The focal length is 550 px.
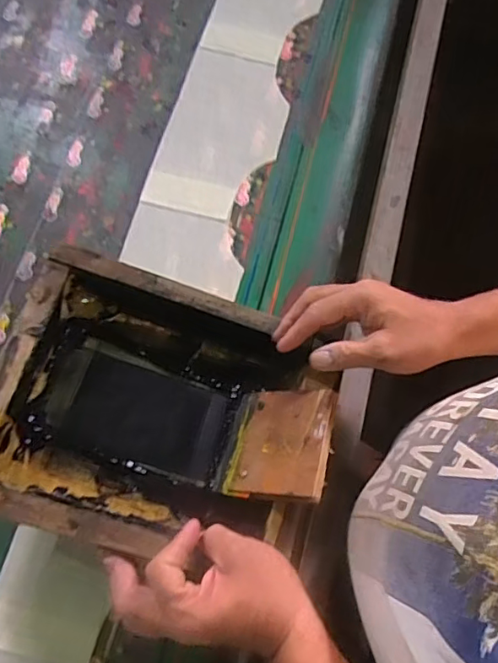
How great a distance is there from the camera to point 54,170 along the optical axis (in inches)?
27.22

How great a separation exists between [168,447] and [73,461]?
0.085 meters

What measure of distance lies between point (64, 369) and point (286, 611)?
0.303 metres

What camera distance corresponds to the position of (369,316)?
0.461 metres

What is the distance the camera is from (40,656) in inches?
18.72

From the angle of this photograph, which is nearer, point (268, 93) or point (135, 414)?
point (135, 414)

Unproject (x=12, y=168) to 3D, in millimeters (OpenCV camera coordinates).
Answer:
(-273, -183, 693)

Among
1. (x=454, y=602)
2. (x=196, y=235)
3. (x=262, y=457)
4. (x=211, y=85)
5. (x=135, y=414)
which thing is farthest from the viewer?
(x=211, y=85)

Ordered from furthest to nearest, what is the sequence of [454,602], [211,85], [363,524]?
1. [211,85]
2. [363,524]
3. [454,602]

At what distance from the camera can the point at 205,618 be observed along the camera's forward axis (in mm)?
371

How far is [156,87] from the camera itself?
0.741 m

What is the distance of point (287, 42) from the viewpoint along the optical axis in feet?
2.522

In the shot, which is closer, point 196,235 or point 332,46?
point 196,235

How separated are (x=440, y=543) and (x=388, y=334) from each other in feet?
0.594

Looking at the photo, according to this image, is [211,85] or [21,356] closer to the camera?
[21,356]

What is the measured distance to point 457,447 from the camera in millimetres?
356

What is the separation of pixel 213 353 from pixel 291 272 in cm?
14.3

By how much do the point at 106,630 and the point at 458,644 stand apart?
33.3cm

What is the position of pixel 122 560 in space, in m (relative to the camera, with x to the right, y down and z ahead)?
(-0.099, 0.185, 0.429)

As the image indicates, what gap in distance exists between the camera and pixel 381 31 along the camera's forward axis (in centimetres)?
78.8

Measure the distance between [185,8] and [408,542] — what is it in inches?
29.34

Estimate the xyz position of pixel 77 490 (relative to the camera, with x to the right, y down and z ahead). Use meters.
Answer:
(-0.150, 0.145, 0.487)

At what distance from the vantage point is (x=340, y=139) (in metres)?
0.715
